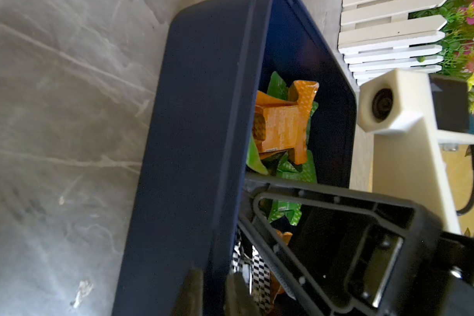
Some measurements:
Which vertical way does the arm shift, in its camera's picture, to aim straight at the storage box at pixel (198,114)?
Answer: Up.
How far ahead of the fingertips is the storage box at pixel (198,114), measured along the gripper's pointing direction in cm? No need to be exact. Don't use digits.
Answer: Four centimetres.
